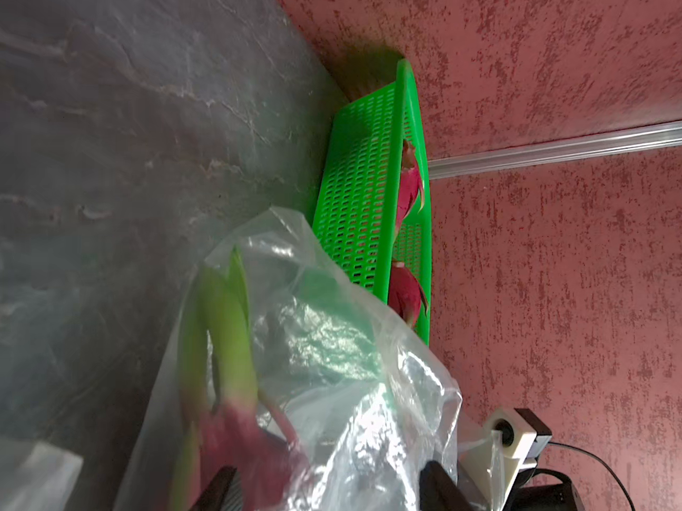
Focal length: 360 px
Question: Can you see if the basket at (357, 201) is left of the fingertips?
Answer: no

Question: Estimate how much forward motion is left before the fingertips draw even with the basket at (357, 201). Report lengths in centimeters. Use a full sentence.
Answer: The fingertips would draw even with the basket at (357, 201) after a forward move of 27.2 cm.

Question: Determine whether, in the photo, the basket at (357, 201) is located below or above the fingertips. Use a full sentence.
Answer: In the photo, the basket at (357, 201) is above the fingertips.

